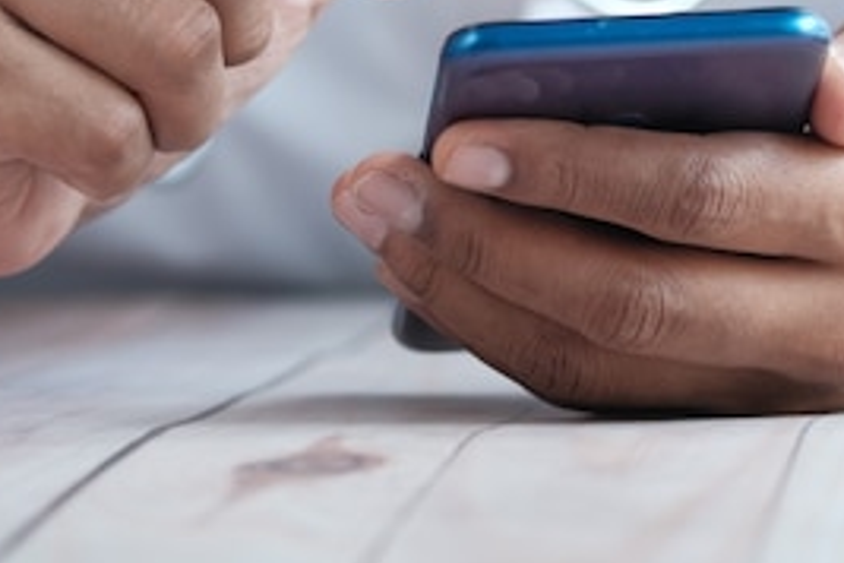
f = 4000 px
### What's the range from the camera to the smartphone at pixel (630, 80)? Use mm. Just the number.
772

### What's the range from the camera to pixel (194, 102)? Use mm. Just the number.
827

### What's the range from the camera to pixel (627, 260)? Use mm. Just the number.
799

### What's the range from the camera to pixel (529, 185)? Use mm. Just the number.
787

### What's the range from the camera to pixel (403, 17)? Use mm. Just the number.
1095

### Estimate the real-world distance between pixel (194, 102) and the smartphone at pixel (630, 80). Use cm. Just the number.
10.6

